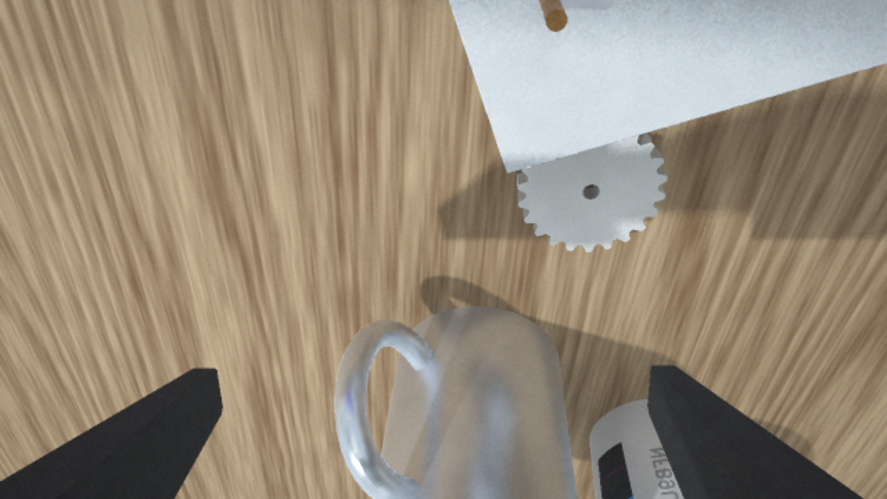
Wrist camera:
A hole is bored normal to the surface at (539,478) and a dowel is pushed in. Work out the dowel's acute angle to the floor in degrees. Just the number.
0
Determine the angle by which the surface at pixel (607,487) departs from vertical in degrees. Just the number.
3
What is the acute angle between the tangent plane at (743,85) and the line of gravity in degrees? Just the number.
90
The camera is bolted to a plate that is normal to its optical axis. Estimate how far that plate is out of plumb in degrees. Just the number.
55
